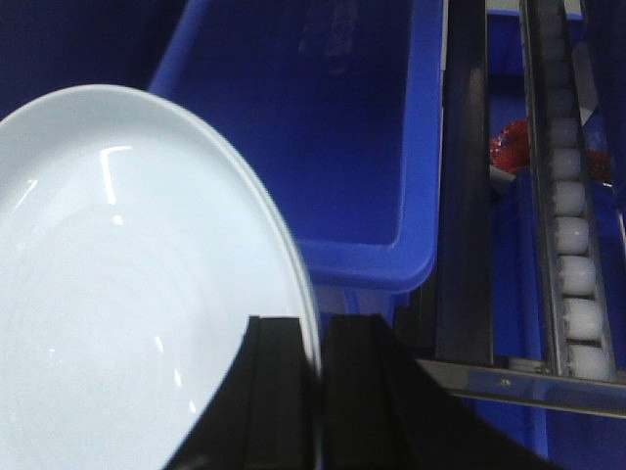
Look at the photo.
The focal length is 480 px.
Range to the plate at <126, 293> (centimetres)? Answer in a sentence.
The plate at <126, 293> is at a depth of 15.2 centimetres.
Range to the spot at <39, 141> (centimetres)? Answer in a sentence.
The spot at <39, 141> is at a depth of 15.8 centimetres.
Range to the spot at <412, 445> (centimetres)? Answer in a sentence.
The spot at <412, 445> is at a depth of 6.8 centimetres.
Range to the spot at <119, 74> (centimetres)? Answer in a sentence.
The spot at <119, 74> is at a depth of 51.0 centimetres.
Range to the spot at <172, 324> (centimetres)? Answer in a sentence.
The spot at <172, 324> is at a depth of 14.6 centimetres.
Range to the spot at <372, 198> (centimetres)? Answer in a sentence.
The spot at <372, 198> is at a depth of 41.7 centimetres.
